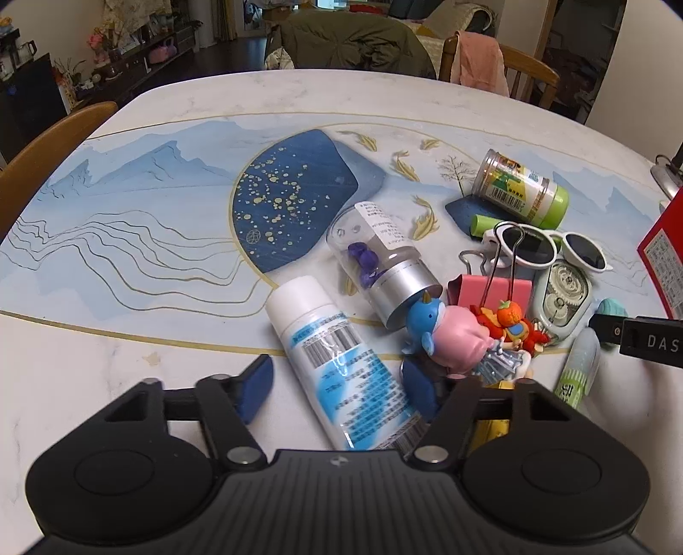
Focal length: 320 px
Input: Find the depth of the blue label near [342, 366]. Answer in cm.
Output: 13.8 centimeters.
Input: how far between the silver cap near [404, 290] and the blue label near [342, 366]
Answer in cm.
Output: 4.8 centimeters.
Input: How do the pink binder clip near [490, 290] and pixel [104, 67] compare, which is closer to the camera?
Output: The pink binder clip near [490, 290].
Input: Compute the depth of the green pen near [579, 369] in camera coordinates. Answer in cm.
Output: 14.7 centimeters.
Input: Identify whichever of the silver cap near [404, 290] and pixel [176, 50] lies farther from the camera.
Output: Pixel [176, 50].
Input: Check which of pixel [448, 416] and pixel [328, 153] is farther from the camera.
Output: Pixel [328, 153].
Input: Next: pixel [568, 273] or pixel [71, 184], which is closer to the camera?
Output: Pixel [568, 273].
